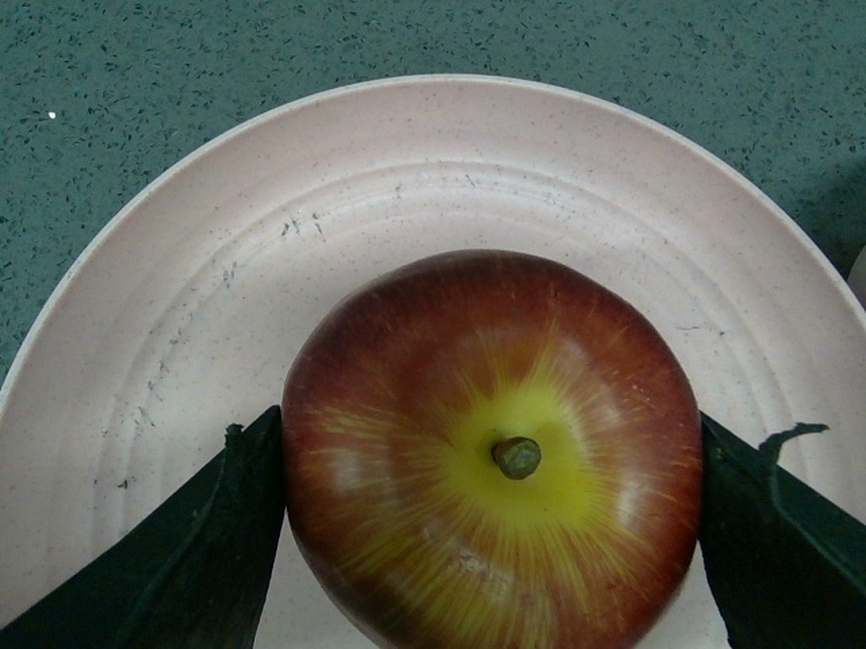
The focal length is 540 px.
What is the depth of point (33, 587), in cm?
12.4
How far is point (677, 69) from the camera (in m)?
0.199
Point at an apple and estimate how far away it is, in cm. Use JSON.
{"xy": [491, 422], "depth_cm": 8.1}
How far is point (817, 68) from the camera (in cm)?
20.1
